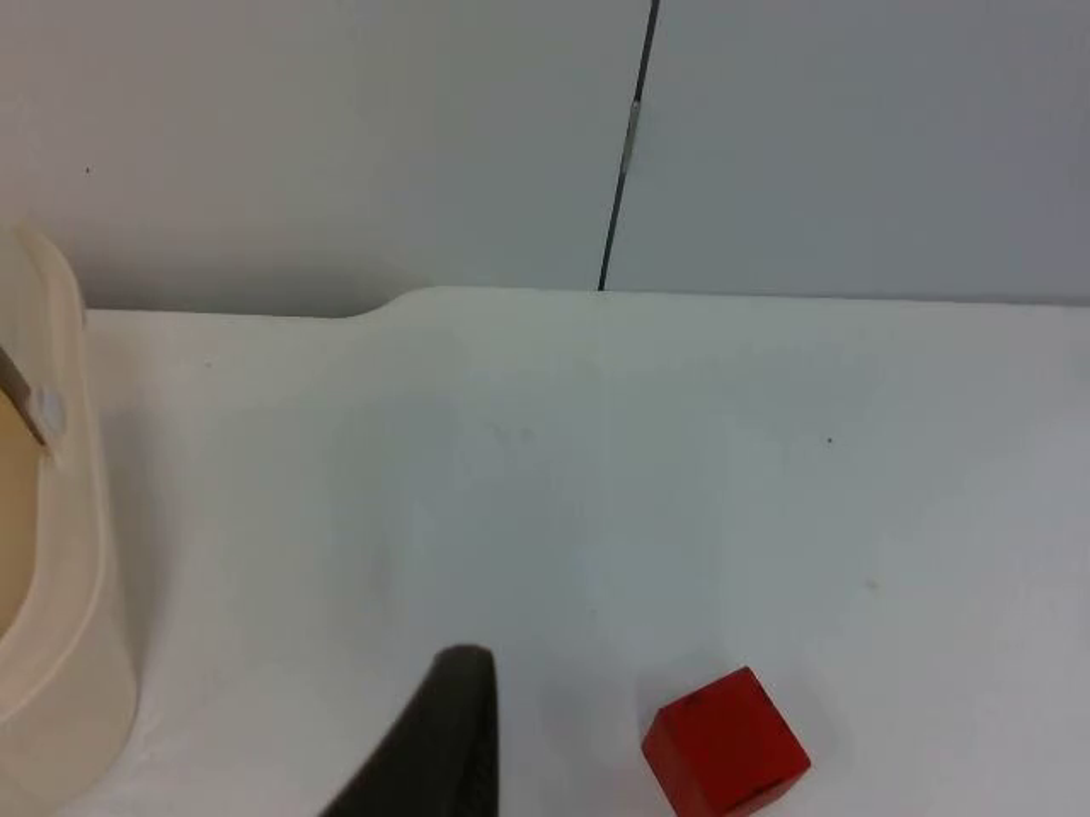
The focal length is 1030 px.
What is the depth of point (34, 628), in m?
0.364
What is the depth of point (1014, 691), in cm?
53.5
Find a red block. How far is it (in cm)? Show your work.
Position in the image: (722, 744)
Endpoints: (662, 786), (782, 718)
Size in pixels = √((782 - 662)² + (786 - 718)²) = 138 px
True size ≈ 6.5 cm
Distance from the camera = focal length × true size / size in pixels = 1030 × 6.5 / 138 = 48.5 cm
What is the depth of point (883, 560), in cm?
57.4
